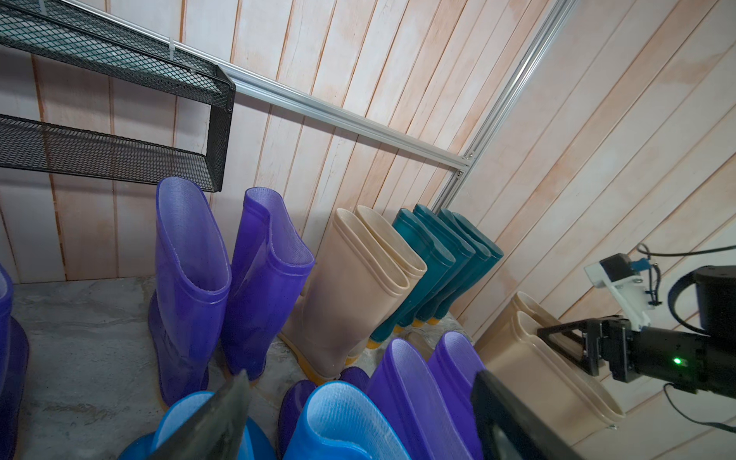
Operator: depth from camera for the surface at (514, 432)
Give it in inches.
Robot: 3
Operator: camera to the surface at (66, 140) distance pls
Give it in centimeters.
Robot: 29
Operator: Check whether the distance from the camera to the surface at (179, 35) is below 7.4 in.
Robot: No
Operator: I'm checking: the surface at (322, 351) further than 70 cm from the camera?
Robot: No
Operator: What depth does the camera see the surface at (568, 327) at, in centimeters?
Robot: 38
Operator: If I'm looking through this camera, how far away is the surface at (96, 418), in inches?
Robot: 12
